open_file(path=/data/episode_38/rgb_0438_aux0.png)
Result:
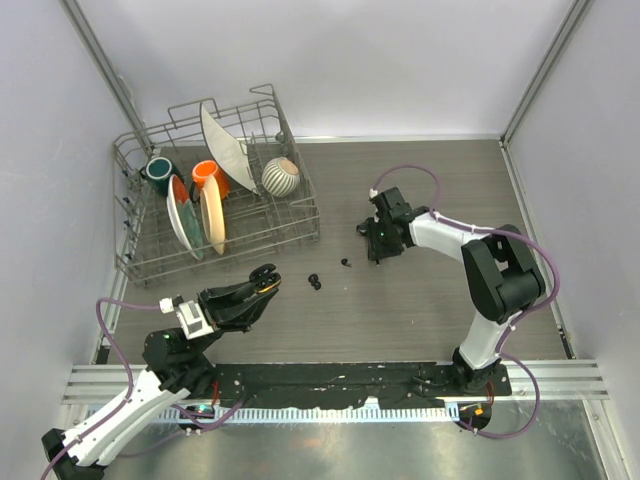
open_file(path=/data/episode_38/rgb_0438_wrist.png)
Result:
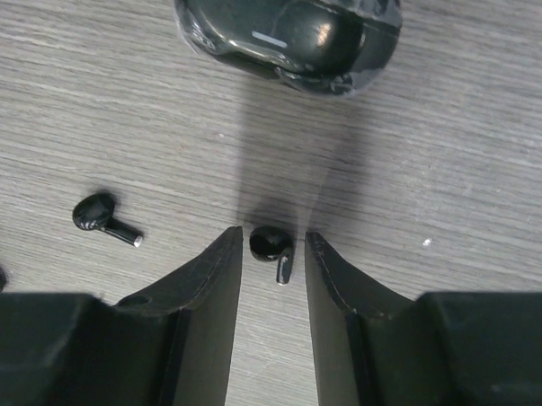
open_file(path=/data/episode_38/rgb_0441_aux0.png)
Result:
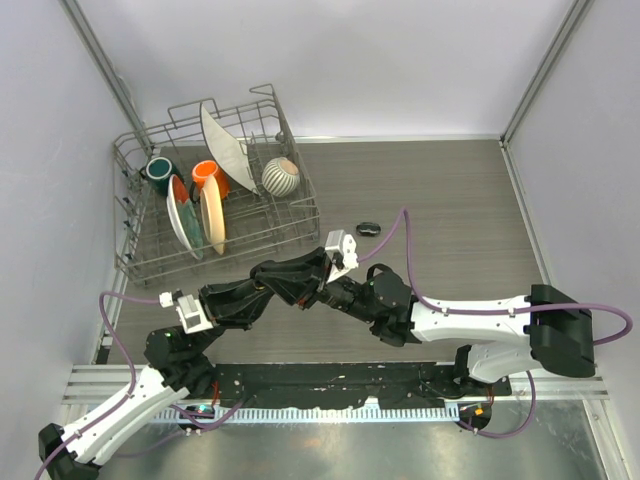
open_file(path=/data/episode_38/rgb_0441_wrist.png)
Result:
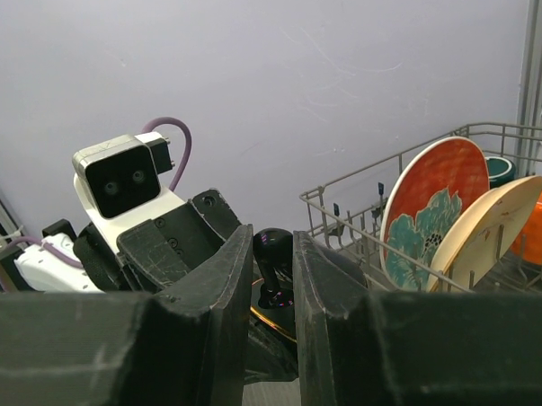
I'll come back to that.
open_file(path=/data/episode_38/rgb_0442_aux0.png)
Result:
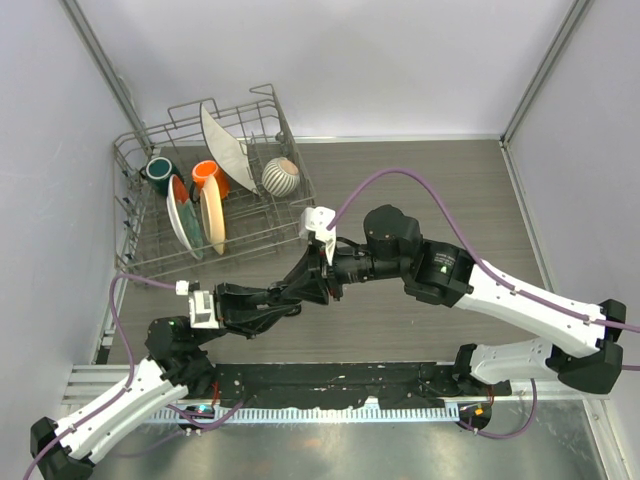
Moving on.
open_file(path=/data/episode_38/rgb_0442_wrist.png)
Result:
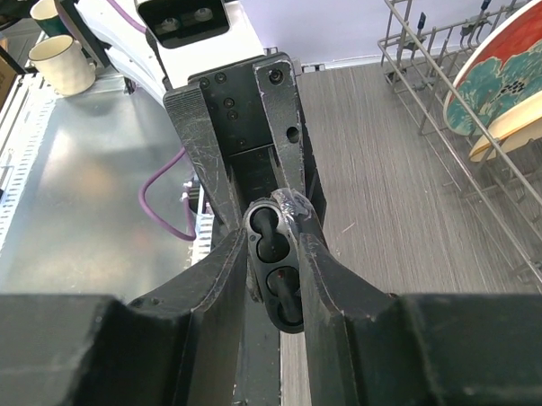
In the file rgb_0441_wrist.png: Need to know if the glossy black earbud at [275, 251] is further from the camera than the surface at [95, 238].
no
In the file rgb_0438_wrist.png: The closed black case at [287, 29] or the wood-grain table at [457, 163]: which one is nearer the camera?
the closed black case
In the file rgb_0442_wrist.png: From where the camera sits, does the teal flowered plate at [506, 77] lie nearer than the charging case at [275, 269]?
no
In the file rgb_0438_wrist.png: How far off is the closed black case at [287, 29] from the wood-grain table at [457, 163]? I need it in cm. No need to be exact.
8 cm
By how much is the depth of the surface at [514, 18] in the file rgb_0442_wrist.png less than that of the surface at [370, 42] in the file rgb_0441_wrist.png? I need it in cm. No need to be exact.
27 cm
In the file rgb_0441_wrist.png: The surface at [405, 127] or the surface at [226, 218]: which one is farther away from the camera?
the surface at [405, 127]
